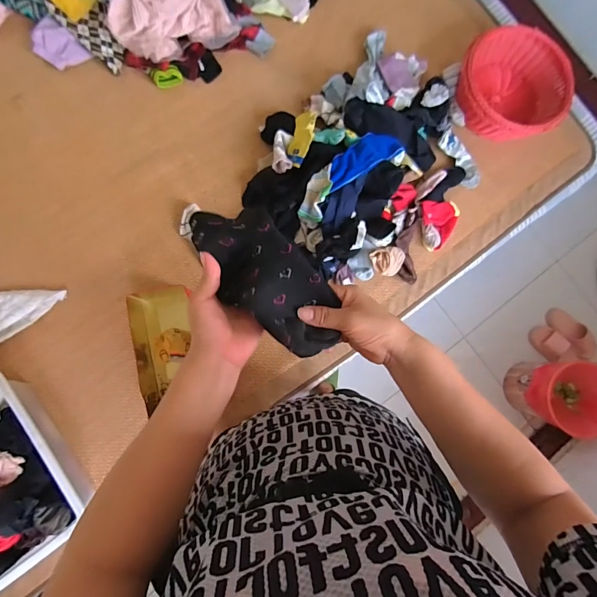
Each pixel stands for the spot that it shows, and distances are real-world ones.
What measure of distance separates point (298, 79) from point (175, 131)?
1.113 feet

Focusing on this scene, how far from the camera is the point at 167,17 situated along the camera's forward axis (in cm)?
84.2

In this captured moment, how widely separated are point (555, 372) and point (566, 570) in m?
1.08

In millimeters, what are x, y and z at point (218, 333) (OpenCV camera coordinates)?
(-84, 37, 370)

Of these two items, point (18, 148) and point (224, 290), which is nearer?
point (224, 290)

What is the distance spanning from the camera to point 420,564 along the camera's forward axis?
0.615 ft

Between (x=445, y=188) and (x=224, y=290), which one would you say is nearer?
(x=224, y=290)

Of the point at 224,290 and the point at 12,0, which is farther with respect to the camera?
the point at 12,0

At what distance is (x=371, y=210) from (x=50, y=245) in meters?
0.75

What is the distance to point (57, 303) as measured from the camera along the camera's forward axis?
826 millimetres

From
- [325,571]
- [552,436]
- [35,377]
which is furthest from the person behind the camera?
[552,436]

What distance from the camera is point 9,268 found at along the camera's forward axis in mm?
823

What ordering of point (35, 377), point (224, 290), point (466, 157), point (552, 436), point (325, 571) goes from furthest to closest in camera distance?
1. point (552, 436)
2. point (466, 157)
3. point (35, 377)
4. point (224, 290)
5. point (325, 571)

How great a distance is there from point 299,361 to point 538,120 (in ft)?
2.93

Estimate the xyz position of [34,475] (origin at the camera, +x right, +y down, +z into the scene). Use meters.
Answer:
(-0.499, 0.333, 0.671)

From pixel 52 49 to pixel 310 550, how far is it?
1.14 meters

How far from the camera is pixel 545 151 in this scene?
95.3cm

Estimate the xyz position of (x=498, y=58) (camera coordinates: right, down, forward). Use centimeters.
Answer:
(52.5, -63.3, 93.8)

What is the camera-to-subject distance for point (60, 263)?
0.83m

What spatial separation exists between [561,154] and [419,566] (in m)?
1.14

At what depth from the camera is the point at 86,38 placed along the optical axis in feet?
2.79

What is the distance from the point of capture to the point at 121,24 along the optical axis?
82.9cm

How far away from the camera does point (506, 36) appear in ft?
2.97
